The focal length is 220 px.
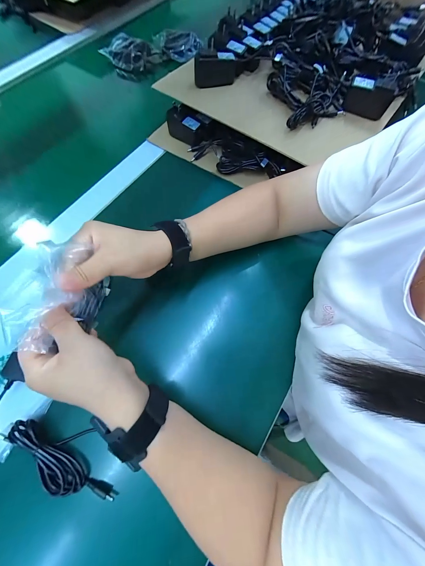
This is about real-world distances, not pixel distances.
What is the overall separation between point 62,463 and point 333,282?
35.6 cm

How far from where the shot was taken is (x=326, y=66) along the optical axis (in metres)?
0.383

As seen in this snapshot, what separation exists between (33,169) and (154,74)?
57.0cm

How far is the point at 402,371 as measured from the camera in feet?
0.468

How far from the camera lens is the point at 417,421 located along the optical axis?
126 mm

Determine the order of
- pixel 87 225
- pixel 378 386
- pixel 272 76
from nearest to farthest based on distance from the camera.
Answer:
pixel 378 386, pixel 87 225, pixel 272 76

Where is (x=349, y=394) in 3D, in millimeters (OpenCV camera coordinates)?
(102, 83, 167)

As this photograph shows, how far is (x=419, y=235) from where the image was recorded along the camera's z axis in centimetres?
17.0

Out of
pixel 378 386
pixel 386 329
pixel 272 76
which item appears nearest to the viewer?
pixel 378 386

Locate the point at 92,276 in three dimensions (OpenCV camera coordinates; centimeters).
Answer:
(-11.0, -0.6, 20.6)

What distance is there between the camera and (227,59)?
0.391 metres

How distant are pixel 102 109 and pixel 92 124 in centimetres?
7.1

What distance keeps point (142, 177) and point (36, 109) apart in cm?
62.8

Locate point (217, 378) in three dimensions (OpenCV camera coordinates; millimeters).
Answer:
(7, 131, 309)

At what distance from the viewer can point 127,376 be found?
20.4 cm

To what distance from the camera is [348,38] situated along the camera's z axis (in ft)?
1.326

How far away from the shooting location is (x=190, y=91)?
16.35 inches

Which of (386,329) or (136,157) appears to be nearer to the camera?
(386,329)

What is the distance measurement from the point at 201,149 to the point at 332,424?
473 millimetres

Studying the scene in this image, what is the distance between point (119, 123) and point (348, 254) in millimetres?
1030

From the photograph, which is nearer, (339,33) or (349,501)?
(349,501)

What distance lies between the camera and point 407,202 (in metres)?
0.178

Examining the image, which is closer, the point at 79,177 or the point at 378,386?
the point at 378,386
